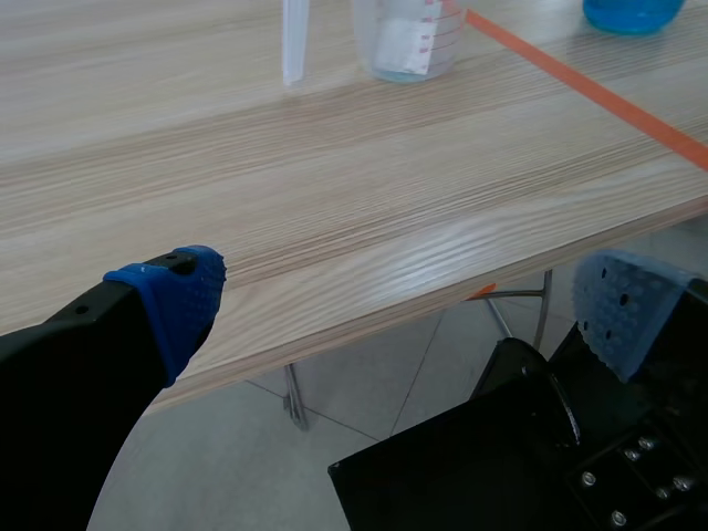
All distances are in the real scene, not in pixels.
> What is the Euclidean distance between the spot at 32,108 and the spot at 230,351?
29.6 cm
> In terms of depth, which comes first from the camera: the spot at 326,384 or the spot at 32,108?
The spot at 32,108
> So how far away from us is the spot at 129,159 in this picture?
27.8 cm
